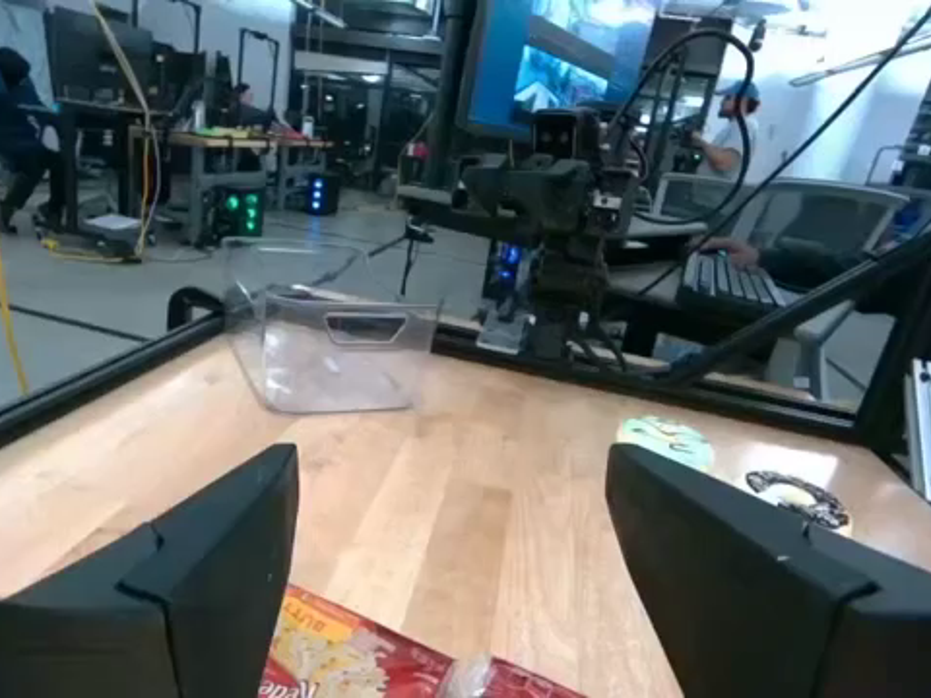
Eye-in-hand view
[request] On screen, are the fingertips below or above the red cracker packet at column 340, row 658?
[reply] Above.
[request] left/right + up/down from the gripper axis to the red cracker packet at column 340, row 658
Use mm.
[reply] 37 mm to the left, 188 mm down.
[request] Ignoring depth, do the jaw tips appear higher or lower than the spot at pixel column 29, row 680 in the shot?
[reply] Higher.
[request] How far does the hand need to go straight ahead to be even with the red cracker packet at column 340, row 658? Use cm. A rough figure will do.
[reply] About 14 cm.
